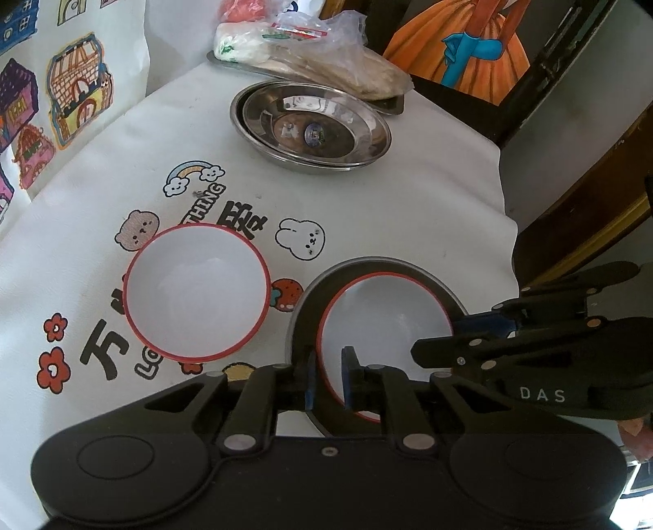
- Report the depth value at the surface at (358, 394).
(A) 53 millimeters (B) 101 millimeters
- (B)
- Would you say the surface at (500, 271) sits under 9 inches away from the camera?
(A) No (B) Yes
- (A)
